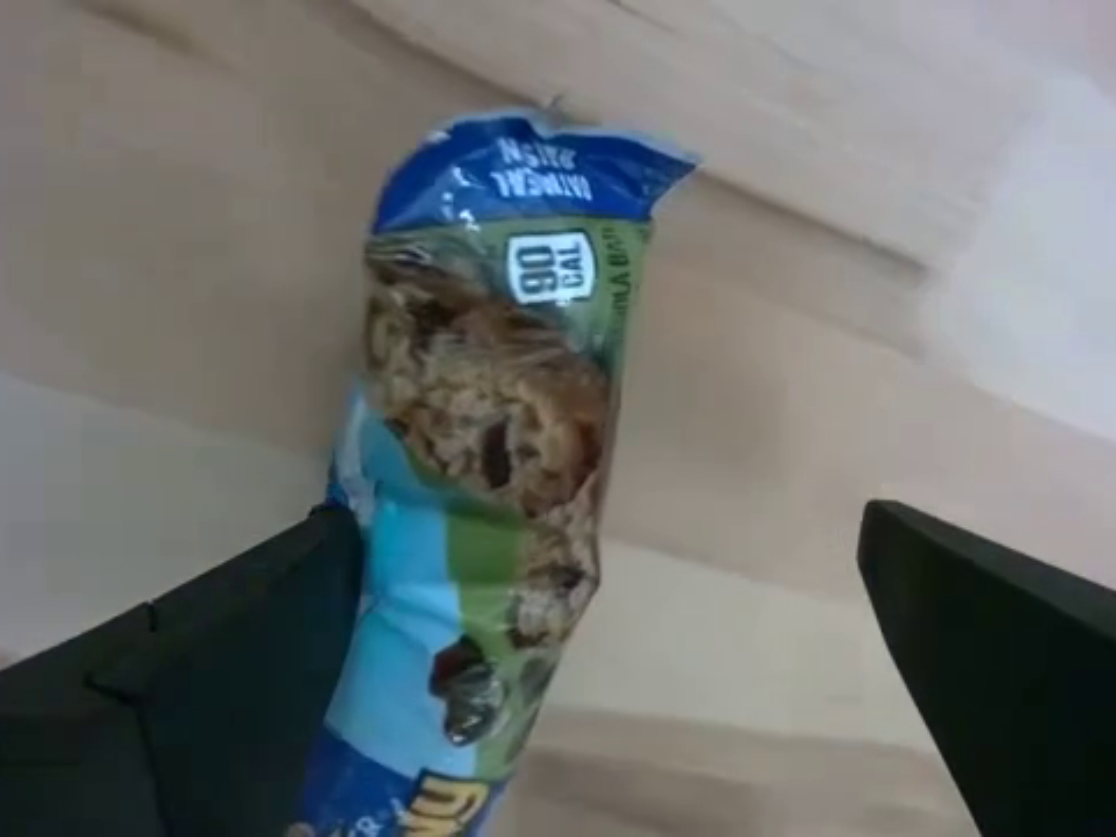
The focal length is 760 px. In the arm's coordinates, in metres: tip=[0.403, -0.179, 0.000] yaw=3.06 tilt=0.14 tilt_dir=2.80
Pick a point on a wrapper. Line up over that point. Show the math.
Wrapper: pixel (510, 235)
Going straight down, the gripper lands at: (620, 511)
Gap right in the picture ≈ -0.017 m
Gap up in the picture ≈ 0.045 m
Picture right, in the arm's axes = (cos(yaw), sin(yaw)) = (cos(3.06), sin(3.06)) = (-0.997, 0.082)
Picture up, in the arm's axes = (-sin(yaw), cos(yaw)) = (-0.082, -0.997)
Move = gap right * picture right + gap up * picture up = -0.017 * (-0.997, 0.082) + 0.045 * (-0.082, -0.997) = (0.013, -0.046) m
Target = tip + move = (0.403, -0.179) + (0.013, -0.046) = (0.416, -0.225) m
Length of the move = sqrt(0.013^2 + (-0.046)^2) = 0.048 m
Lined up before the move (within 0.02 m)? 0.048 >= 0.02, so no
